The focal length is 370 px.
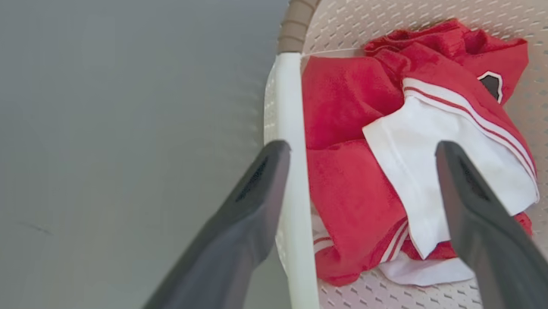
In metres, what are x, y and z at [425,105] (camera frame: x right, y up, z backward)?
(0.093, 0.031, -0.217)

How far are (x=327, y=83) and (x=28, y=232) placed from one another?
0.238 meters

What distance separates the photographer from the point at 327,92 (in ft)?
0.745

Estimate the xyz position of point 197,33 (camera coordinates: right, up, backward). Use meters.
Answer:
(-0.057, 0.092, -0.290)

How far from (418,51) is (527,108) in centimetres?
11.9

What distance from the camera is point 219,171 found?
290mm

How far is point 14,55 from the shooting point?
0.299 metres

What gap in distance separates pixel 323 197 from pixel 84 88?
0.196 m

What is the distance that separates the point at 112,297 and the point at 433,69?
0.276 meters

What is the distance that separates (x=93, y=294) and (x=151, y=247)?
0.173ft

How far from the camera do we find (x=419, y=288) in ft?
0.783

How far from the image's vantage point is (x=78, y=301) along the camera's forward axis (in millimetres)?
297

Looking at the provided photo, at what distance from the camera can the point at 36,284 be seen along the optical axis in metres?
0.299

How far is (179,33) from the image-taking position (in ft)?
0.954

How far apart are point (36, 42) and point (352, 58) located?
0.765ft

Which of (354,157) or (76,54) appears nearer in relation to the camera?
(354,157)

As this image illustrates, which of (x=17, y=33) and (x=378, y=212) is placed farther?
(x=17, y=33)

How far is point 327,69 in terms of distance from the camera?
228 mm

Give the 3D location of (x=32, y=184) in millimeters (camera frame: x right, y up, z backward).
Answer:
(-170, -20, -298)

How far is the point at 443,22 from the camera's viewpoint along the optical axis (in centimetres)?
22.9

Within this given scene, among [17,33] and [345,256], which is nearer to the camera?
[345,256]
